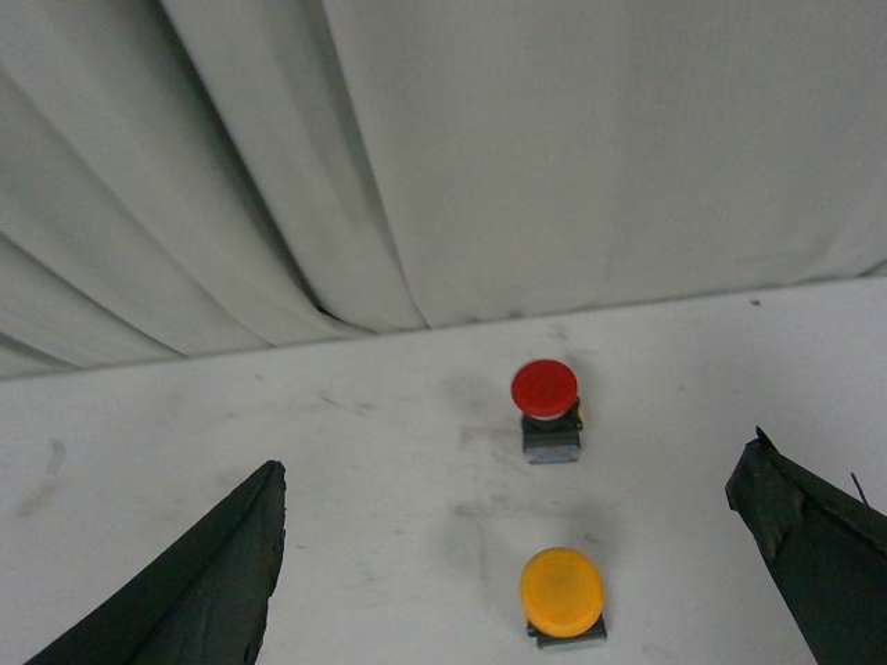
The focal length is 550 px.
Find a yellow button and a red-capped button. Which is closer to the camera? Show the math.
Yellow button: pixel (561, 588), depth ≈ 24.8 cm
Red-capped button: pixel (543, 387), depth ≈ 31.4 cm
Compare the depths: 24.8 < 31.4
Closer to the camera: yellow button
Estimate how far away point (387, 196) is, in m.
0.308
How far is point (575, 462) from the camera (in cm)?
35.9
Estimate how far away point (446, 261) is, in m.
0.363
